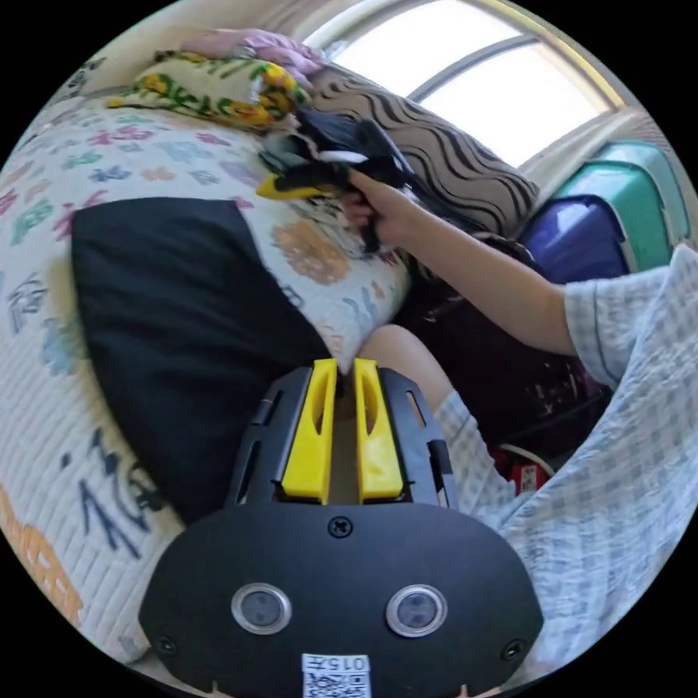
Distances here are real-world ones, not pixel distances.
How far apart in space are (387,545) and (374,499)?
0.063 feet

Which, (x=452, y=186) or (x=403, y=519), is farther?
(x=452, y=186)

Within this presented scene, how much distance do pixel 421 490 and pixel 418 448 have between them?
16 millimetres

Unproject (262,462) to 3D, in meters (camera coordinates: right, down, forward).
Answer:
(-0.029, 0.038, 0.065)

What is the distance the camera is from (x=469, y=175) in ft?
1.77

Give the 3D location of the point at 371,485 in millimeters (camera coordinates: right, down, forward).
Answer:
(7, 42, 60)

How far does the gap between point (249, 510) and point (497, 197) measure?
908 millimetres

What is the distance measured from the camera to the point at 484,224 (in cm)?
60.2

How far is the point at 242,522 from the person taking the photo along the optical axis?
42 millimetres

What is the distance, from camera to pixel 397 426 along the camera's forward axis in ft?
0.26

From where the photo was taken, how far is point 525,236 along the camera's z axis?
0.56 meters

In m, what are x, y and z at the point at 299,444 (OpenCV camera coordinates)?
(-0.018, 0.034, 0.073)

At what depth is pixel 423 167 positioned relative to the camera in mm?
579

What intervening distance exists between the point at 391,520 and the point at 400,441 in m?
0.03

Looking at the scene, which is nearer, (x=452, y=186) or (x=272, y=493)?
(x=272, y=493)

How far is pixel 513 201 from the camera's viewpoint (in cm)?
51.8

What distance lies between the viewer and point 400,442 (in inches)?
2.89

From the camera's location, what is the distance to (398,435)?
0.08 metres

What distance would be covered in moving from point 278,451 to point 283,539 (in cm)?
3.2
